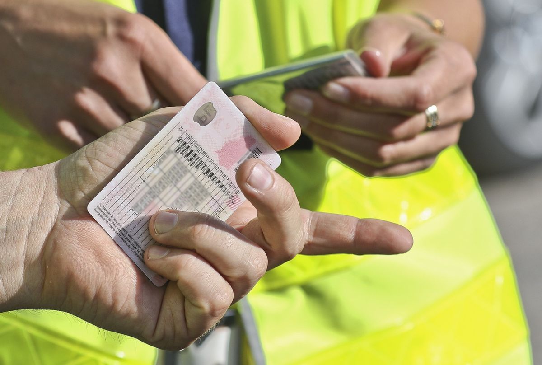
Let me know the depth of the driver's license card. Measure in inches.
Answer:
14.7
For this image, determine the depth of point <433, 308>. Measure in inches.
Answer:
17.6
Depth reading at point <54, 2> (inches)?
Answer:
16.4
need distance the driver's license card at pixel <182, 172> to point <433, 308>
Measure in inches.
Answer:
6.8
How far is point <39, 99> from point <54, 2> (inches)?
Answer:
2.1
How far from the camera would you say point <7, 153> is (inches)?
Answer:
16.7
